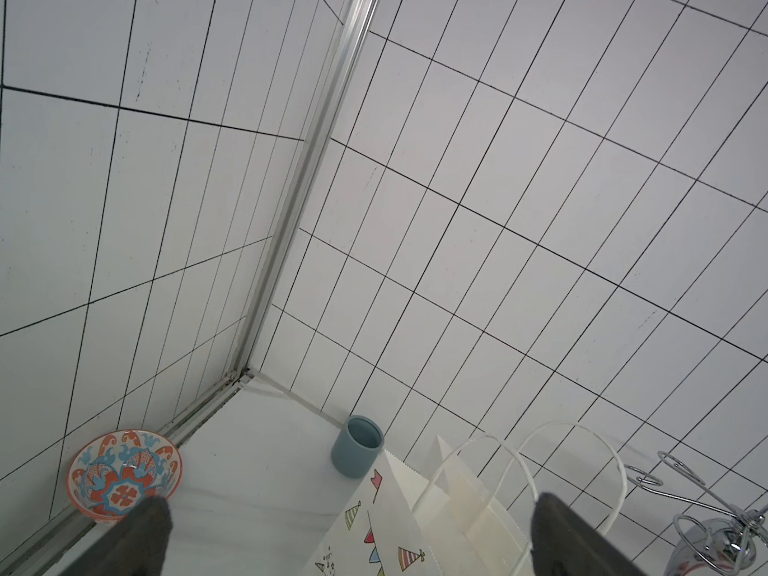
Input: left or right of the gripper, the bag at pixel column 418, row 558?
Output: right
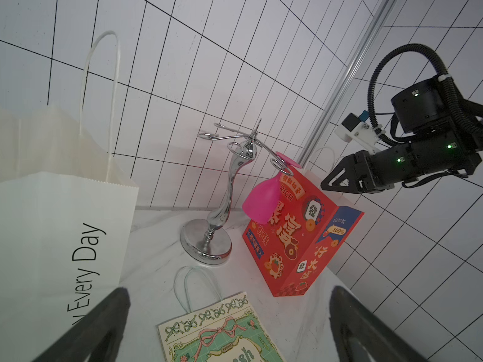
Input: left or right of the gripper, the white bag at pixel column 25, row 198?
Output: left
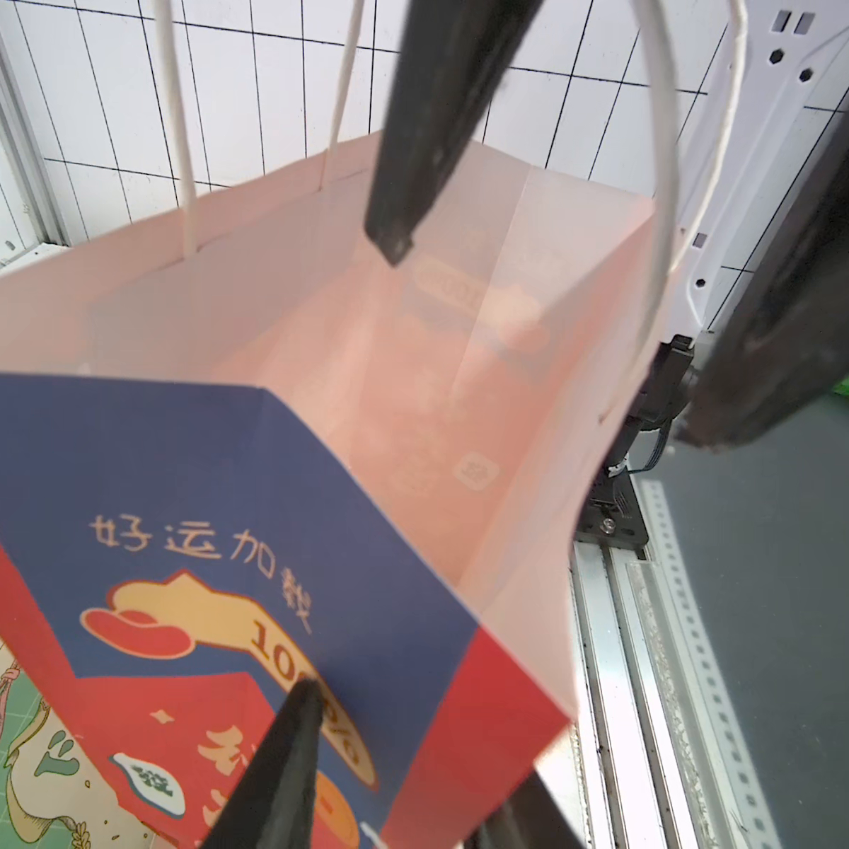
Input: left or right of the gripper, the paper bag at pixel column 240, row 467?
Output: left
